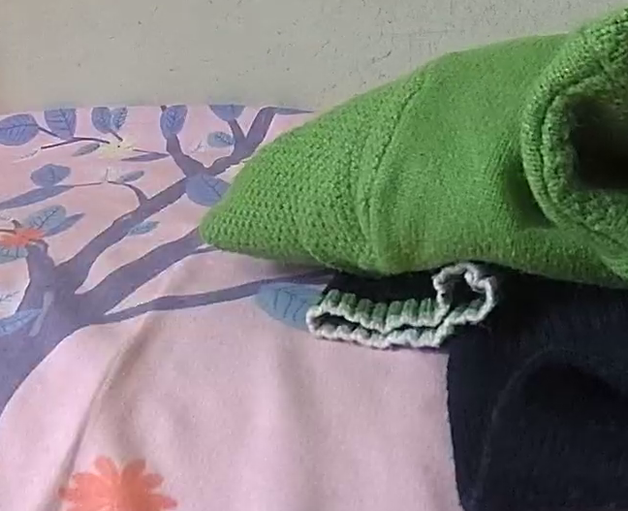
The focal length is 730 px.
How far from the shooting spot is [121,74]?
51.0 cm

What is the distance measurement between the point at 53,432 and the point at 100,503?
0.04 metres

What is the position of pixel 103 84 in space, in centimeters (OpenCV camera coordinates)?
(-15.6, -12.9, 51.4)

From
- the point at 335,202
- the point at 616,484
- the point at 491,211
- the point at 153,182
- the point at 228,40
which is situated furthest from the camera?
the point at 228,40

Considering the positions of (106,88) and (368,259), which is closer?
(368,259)

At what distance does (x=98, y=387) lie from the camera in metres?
0.23

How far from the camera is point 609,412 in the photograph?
0.15m

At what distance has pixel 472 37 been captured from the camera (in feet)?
1.57

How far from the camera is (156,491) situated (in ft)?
0.61

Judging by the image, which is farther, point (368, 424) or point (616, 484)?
point (368, 424)

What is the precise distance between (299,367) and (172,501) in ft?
0.22

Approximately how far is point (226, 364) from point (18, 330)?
0.09 metres

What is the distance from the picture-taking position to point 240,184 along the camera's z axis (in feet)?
0.90

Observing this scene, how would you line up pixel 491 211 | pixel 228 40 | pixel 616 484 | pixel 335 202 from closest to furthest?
pixel 616 484 < pixel 491 211 < pixel 335 202 < pixel 228 40

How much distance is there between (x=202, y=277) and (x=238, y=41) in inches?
10.08

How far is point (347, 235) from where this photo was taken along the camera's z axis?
9.39 inches

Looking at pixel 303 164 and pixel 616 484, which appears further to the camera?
pixel 303 164

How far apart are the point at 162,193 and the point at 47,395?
0.582 ft

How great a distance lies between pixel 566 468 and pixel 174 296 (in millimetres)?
177

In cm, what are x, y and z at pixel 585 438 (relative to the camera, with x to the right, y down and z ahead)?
(6.0, 3.9, 14.8)

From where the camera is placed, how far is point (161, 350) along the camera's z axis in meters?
0.25

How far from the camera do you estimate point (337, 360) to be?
0.24 metres

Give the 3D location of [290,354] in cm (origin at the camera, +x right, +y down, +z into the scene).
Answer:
(-0.8, 3.3, 24.1)
